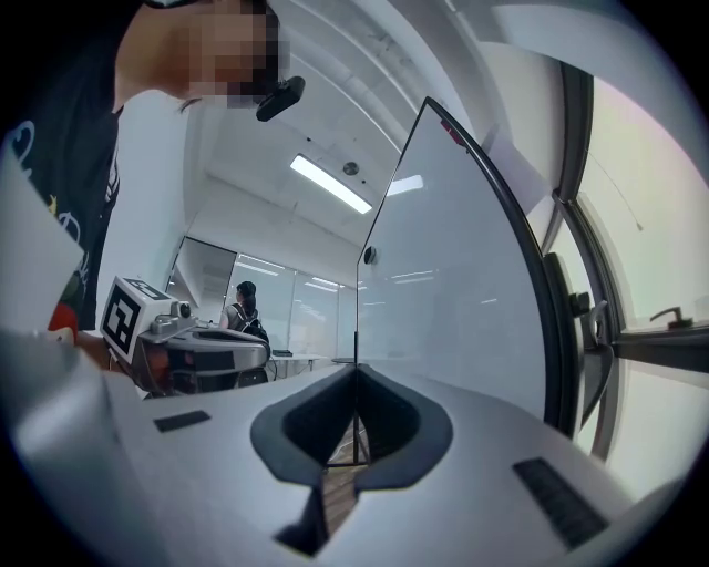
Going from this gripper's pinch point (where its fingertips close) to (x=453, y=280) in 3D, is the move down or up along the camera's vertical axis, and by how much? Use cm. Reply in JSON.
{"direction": "up", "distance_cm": 5.7}

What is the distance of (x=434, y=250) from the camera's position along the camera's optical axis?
1.173 feet

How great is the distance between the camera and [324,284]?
11.832ft

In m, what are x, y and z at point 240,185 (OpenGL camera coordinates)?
(-1.989, 1.682, -2.311)

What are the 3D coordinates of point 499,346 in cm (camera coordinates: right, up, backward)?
(19.8, -8.8, -18.1)

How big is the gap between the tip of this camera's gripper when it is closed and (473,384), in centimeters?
24.8

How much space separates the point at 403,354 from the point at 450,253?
1.080ft

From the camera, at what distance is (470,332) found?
240mm

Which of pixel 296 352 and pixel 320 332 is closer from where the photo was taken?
pixel 296 352

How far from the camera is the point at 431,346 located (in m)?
0.344

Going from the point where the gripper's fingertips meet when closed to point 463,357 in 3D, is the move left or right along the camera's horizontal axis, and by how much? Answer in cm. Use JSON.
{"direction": "right", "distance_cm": 19.2}

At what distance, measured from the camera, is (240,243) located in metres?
2.522

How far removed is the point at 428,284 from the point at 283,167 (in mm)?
2777

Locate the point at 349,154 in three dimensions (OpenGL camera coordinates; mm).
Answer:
(-89, 1752, -1952)

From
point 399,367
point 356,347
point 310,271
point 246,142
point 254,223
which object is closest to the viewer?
point 399,367

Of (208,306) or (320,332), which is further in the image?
(320,332)

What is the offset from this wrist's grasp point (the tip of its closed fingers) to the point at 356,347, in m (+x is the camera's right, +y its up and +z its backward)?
(0.008, -0.455, -1.155)

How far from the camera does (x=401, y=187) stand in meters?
0.556

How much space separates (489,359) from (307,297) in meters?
3.331

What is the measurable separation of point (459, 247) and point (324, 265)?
3423mm

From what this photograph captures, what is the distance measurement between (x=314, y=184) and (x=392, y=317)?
2.690 meters

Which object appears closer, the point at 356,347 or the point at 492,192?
the point at 492,192

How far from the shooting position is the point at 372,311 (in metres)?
0.872

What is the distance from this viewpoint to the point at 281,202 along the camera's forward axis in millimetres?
2787

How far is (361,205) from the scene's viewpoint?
2.182 m

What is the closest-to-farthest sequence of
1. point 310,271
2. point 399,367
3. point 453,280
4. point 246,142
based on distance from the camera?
point 453,280 → point 399,367 → point 246,142 → point 310,271

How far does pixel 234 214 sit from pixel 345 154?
2.116 meters
